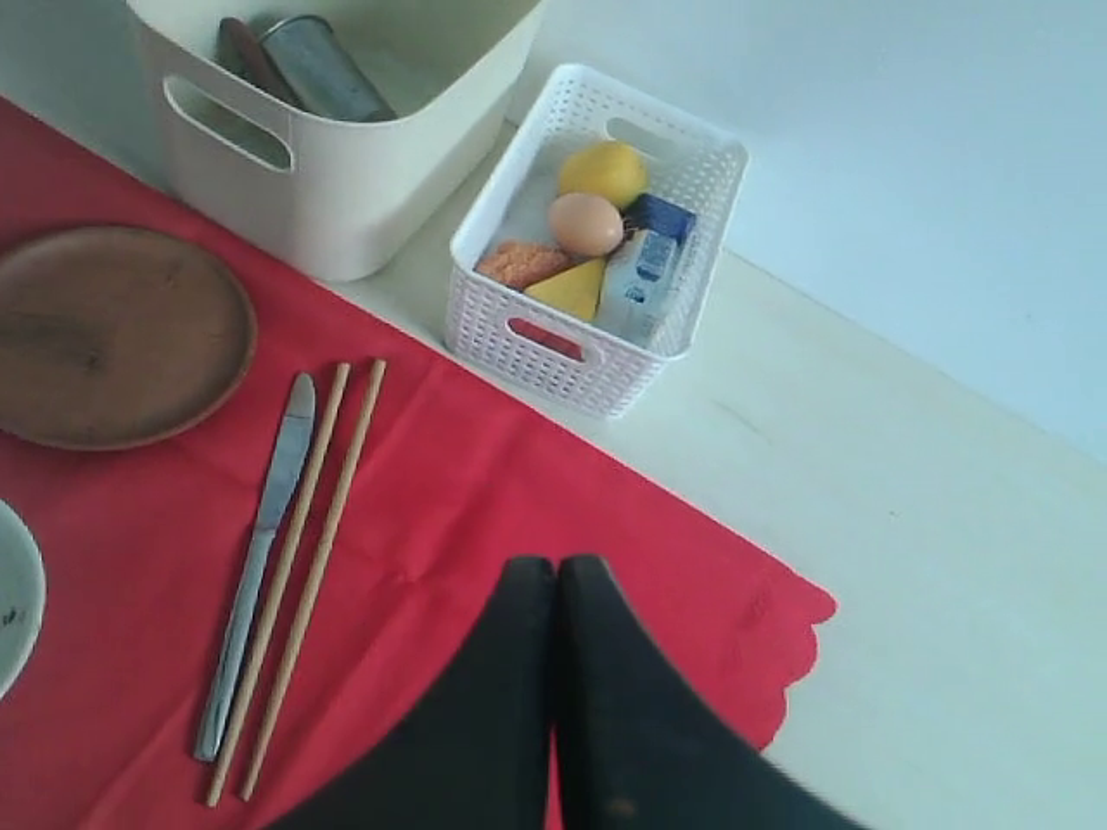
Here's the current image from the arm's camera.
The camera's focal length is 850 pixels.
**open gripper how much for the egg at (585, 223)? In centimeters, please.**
4.9 cm

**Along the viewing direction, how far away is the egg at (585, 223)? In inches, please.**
22.3 in

